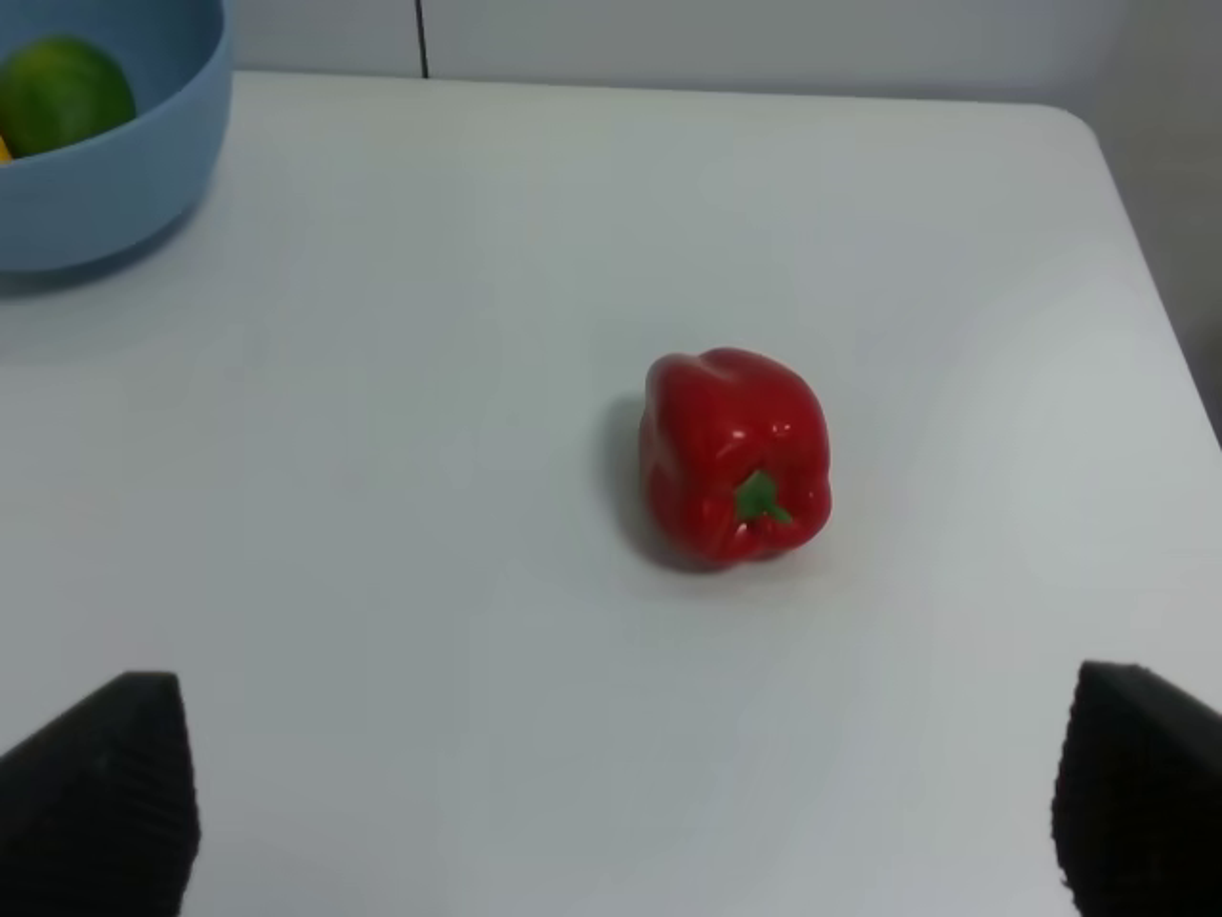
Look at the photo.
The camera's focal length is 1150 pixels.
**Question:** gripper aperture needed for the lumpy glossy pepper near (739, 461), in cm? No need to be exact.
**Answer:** 7 cm

